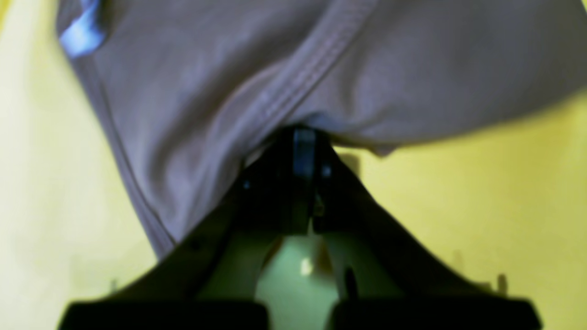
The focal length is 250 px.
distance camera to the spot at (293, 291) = 11 cm.
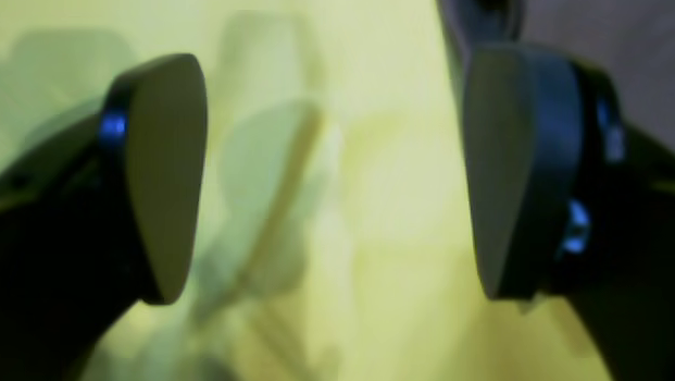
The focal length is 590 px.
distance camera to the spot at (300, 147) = 19 cm.
